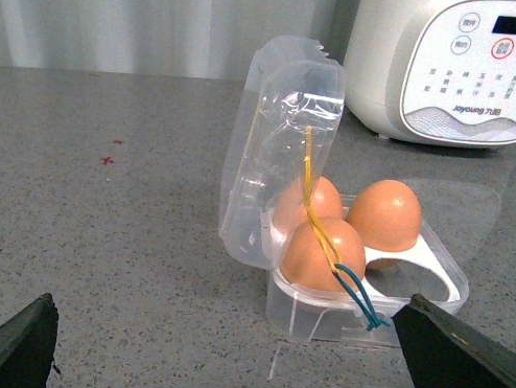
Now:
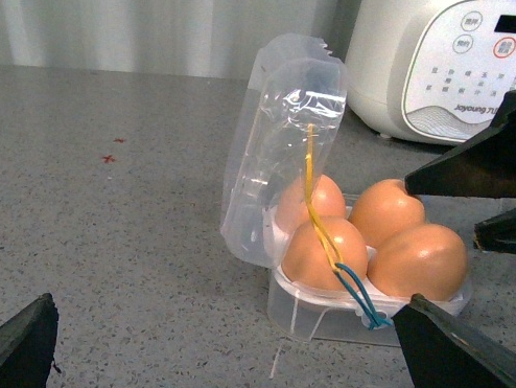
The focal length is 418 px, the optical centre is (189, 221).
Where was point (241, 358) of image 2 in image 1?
[239, 360]
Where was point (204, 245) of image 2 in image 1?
[202, 246]
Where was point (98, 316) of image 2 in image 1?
[96, 318]
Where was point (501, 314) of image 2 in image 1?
[499, 315]
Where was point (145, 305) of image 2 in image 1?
[143, 307]
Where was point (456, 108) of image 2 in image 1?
[455, 109]
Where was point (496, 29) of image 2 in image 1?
[494, 30]
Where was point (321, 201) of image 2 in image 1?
[319, 202]
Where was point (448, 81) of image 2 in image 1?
[446, 82]
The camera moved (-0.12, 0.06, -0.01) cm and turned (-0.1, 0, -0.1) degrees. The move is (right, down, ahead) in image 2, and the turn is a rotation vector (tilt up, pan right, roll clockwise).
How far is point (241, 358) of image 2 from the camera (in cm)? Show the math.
In image 1: (239, 360)
Lens distortion: small
Corrected for the turn = (239, 360) rotated by (0.1, 0, 0.1) degrees = (239, 359)
Parallax in x = 239 − 241 = -2 px, too small to triangulate
Depth ≈ 21.1 cm
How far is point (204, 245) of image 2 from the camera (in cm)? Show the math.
In image 1: (202, 246)
Lens distortion: small
Corrected for the turn = (202, 246) rotated by (0.1, 0, 0.1) degrees = (202, 245)
Parallax in x = 202 − 204 = -2 px, too small to triangulate
Depth ≈ 29.2 cm
